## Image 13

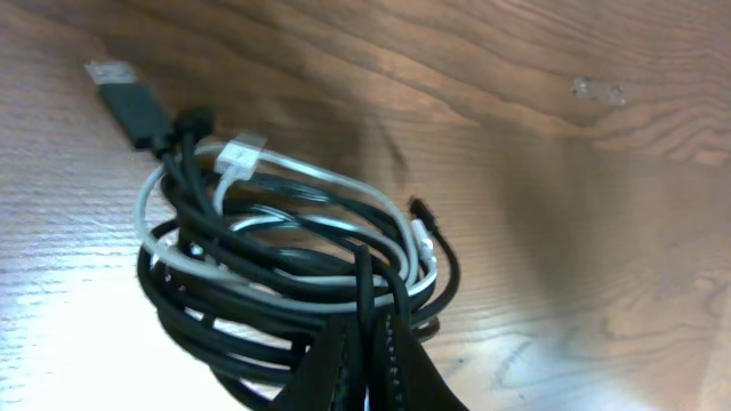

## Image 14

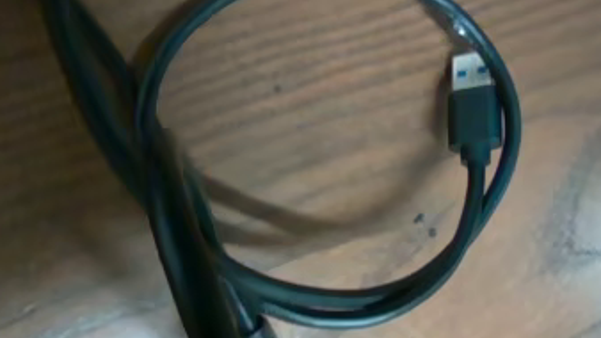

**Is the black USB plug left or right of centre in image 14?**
right

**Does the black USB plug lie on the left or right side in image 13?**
left

